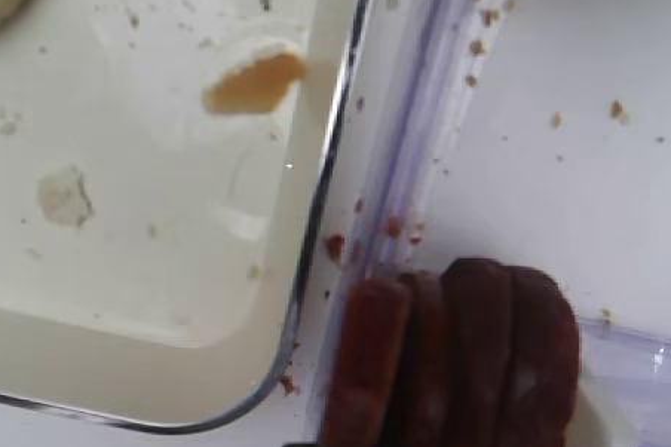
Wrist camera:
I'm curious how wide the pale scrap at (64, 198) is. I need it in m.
0.011 m
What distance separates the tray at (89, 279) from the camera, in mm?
180 mm
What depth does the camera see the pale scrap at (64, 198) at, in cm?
17.1 cm
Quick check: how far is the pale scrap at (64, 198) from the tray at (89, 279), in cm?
2.1 cm
